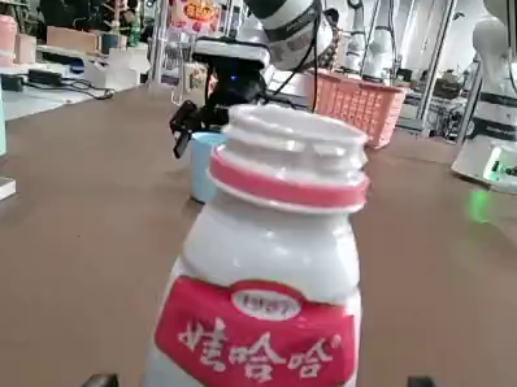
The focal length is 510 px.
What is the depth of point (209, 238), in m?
0.120
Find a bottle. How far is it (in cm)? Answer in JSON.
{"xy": [246, 342], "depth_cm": 11.6}
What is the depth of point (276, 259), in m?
0.115
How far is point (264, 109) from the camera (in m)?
0.131
